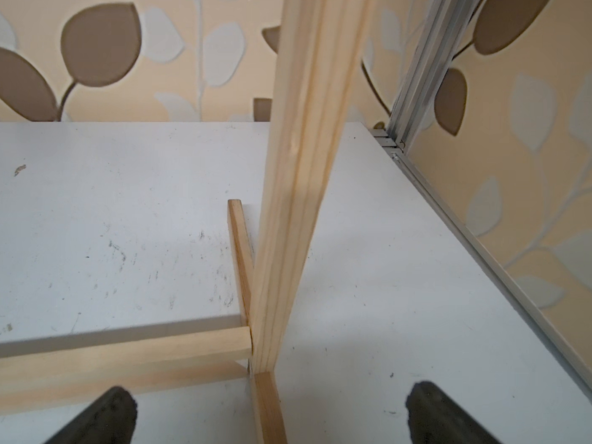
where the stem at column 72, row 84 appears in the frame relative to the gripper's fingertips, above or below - Above.
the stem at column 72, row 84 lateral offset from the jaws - Left: 24 centimetres.
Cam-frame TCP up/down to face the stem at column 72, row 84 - Up.
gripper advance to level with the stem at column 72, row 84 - 32 centimetres.
